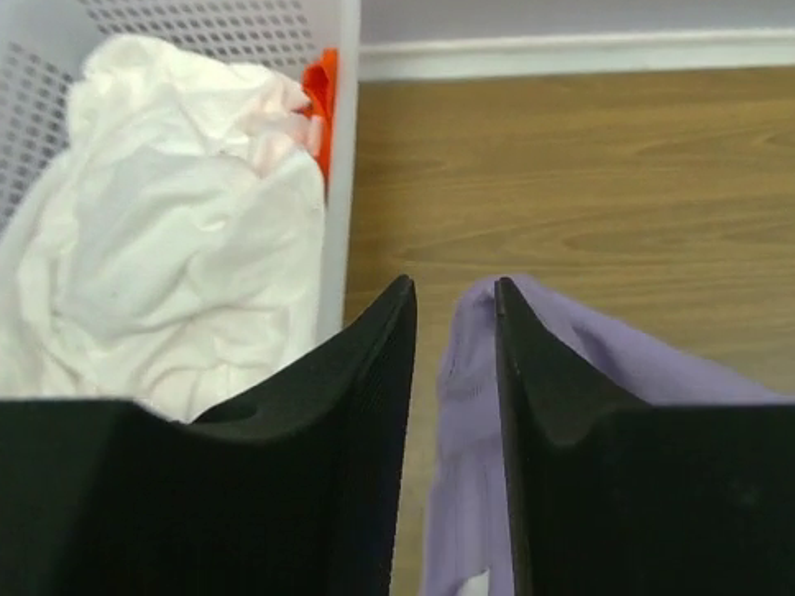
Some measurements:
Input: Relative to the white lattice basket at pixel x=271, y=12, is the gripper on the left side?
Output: no
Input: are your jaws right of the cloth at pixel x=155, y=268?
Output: yes
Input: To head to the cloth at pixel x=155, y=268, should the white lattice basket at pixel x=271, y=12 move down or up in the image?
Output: down
